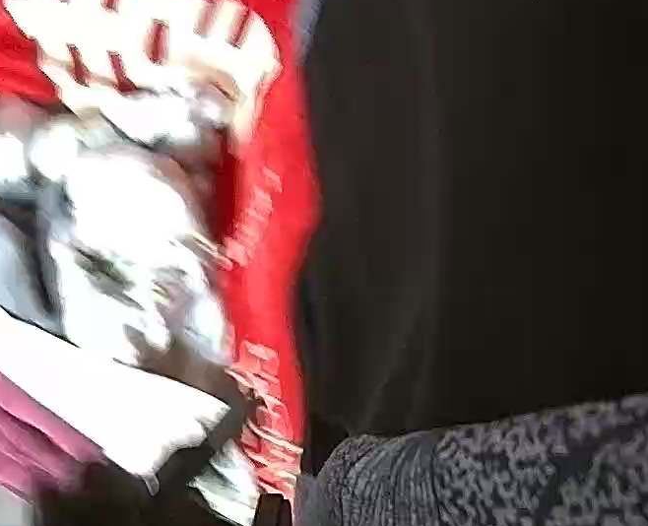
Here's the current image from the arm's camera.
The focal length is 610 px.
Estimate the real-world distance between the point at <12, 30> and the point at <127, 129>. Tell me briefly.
Somewhere around 18.4 cm.
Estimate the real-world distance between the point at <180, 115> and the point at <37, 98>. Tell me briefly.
Somewhere around 19.6 cm.
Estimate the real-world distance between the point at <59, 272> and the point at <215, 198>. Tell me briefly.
Somewhere around 19.3 cm.
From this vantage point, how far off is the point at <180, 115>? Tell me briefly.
Depth: 64.9 cm.
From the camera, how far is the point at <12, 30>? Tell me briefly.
58.3 cm, roughly.
